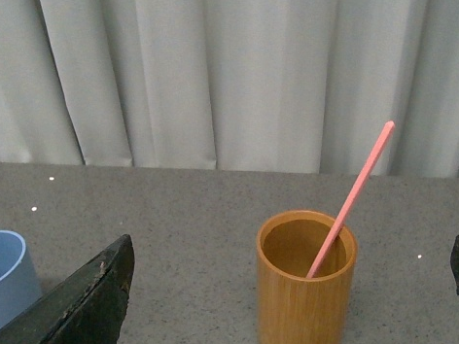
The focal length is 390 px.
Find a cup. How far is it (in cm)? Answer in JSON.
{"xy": [301, 309], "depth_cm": 29.8}
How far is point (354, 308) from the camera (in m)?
0.411
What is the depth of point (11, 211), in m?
0.555
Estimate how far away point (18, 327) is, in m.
0.067
